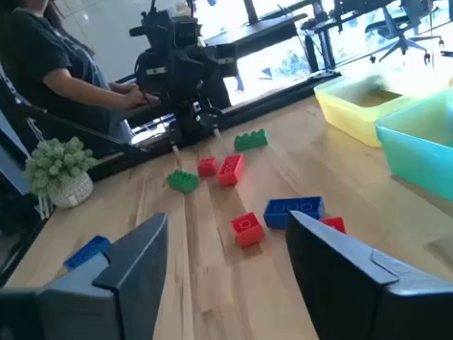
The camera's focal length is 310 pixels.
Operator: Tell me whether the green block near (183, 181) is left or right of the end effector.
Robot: left
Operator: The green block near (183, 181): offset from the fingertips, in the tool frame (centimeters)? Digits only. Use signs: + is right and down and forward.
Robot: -4.4, 15.4, 41.1
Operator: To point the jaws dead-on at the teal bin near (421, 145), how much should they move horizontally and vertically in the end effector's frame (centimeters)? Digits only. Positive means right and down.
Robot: 20.4, 2.6
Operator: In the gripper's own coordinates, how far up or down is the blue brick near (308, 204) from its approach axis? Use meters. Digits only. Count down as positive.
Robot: 0.106
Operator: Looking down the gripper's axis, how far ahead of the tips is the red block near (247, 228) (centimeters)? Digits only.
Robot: 22.6
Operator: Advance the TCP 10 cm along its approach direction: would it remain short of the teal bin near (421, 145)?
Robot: yes
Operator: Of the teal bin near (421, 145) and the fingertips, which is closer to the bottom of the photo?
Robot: the fingertips
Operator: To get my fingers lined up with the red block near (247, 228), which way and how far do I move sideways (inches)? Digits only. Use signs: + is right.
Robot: 1.7
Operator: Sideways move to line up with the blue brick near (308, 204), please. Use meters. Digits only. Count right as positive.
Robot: 0.113
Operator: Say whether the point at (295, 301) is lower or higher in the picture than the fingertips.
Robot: lower
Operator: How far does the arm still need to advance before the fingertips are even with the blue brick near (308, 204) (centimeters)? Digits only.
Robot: 22.7
